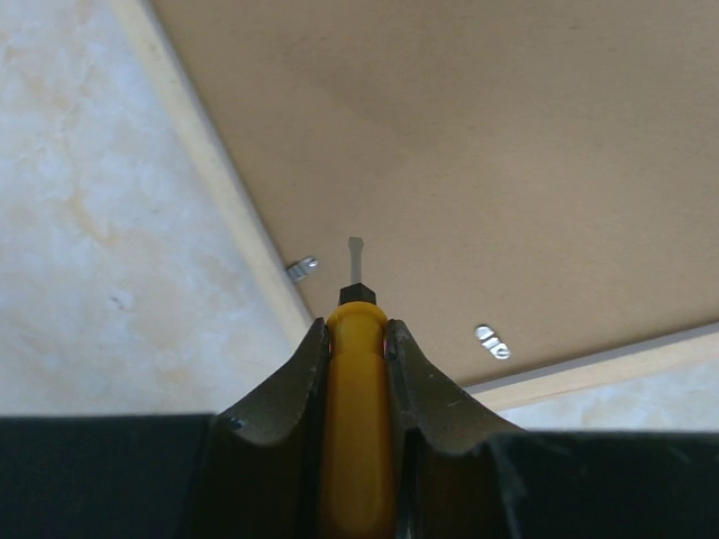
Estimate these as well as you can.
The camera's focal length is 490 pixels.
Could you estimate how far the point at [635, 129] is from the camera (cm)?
It's about 20.6 cm away.
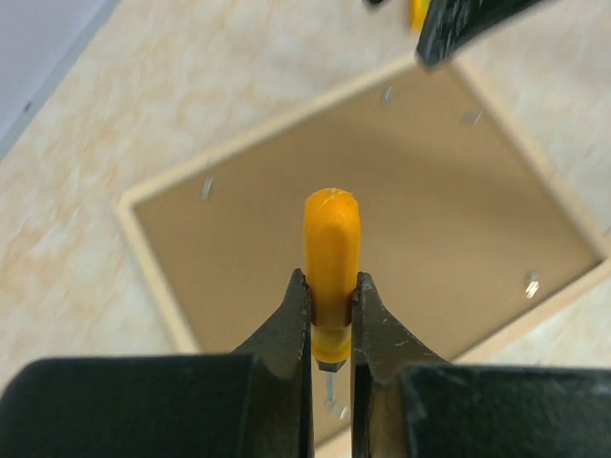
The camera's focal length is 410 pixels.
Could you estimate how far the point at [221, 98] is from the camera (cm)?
It's about 49.8 cm away.
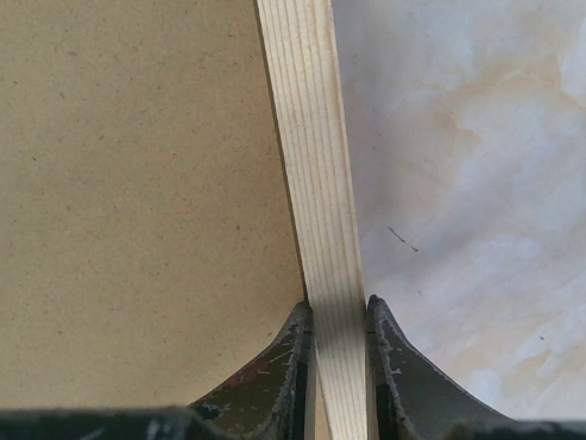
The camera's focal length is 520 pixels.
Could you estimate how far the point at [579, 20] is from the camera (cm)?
It's about 12.5 cm away.
